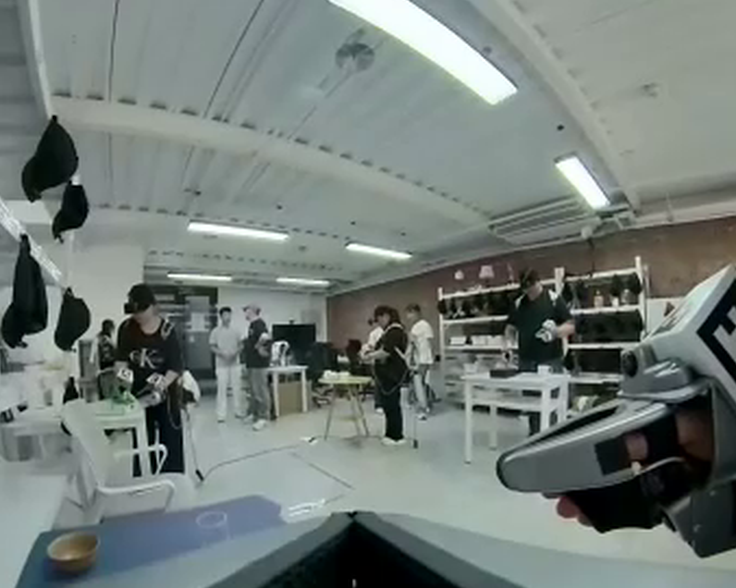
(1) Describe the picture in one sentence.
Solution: Several people stand at tables in a white-ceilinged workshop, with a gripper device held up on the right and a small bowl on a table in the foreground.
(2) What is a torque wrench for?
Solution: It tightens a bolt or nut to a set torque.
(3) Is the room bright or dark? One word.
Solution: Bright
(4) So how far is the bowl located at (72, 552) from the surface at (201, 467) (metres)?
Solution: 2.38 metres
(5) Give me the range from the camera to the surface at (510, 107). Use metres.
Solution: 2.31 metres
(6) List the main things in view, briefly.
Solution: People, tables, white chair, shelves, ceiling lights, black caps, bowl, gripper device
(7) Identify whichever of the surface at (72, 136) and the bowl located at (72, 552) lies farther from the camera.
Solution: the surface at (72, 136)
